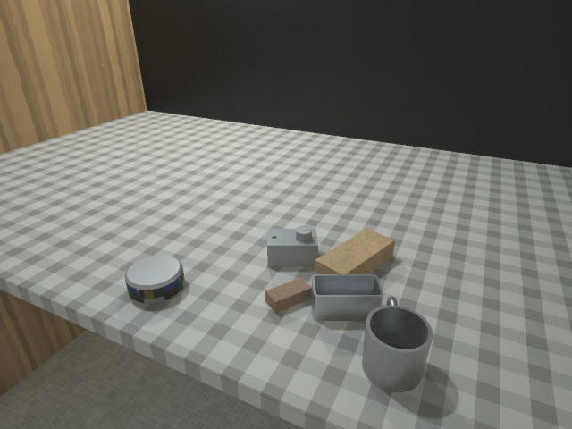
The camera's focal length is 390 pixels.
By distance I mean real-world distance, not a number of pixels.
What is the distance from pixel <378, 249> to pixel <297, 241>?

13.4cm

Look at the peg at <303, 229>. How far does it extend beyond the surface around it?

1.6cm

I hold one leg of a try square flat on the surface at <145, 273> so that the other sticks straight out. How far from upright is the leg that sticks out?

0 deg

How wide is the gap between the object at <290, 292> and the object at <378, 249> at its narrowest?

3.4cm

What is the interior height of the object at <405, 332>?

5.8cm

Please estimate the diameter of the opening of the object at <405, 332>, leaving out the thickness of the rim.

6.5cm

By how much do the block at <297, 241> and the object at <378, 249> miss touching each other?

1.6cm

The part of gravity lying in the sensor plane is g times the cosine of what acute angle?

28 deg

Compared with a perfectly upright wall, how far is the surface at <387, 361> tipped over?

1 deg

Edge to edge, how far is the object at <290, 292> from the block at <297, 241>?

5.6cm

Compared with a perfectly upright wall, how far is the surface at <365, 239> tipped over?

90 deg

